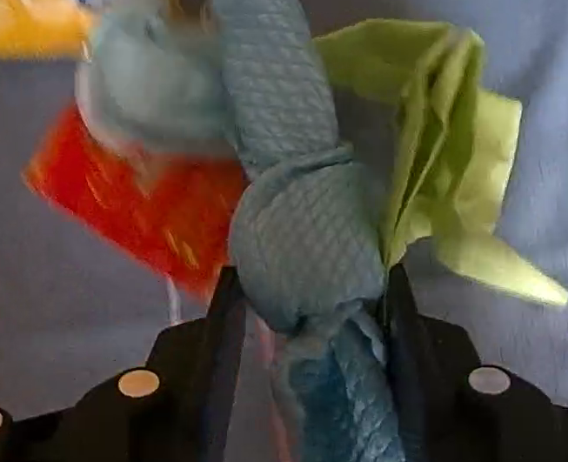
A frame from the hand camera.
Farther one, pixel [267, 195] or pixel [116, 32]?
pixel [116, 32]
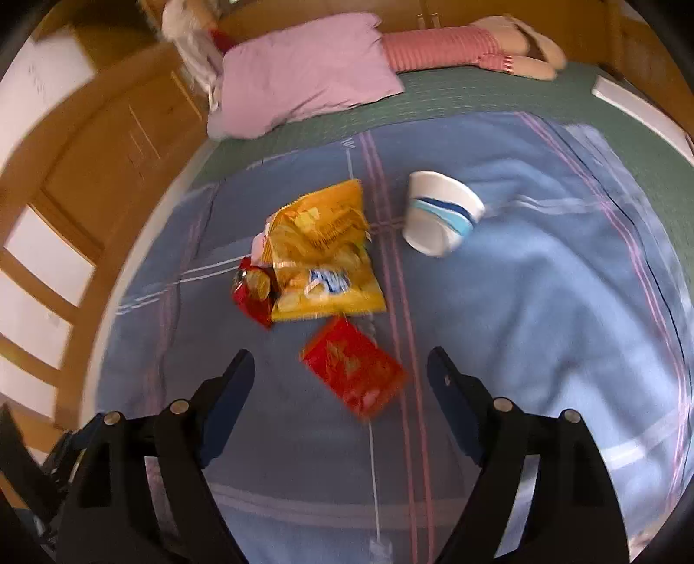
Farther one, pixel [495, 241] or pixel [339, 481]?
pixel [495, 241]
